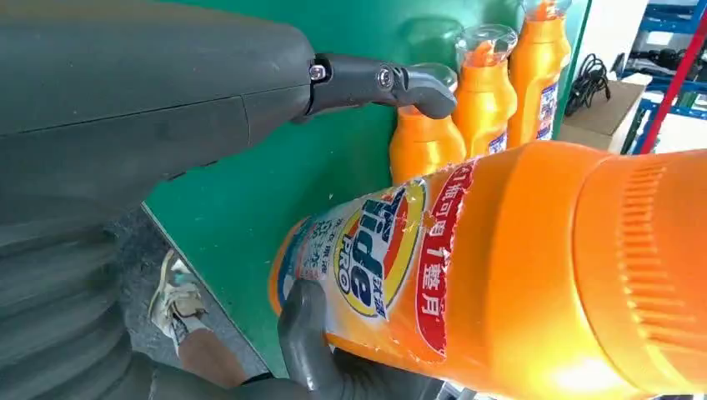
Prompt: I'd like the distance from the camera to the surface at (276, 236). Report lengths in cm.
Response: Relative to the camera, the surface at (276, 236) sits at a depth of 30.1 centimeters.

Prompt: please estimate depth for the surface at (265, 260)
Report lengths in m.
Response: The estimated depth of the surface at (265, 260) from the camera is 0.300 meters.

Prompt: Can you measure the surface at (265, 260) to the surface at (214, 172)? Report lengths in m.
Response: distance from the surface at (265, 260) to the surface at (214, 172) is roughly 0.094 meters

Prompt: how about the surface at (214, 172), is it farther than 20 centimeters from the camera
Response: Yes.

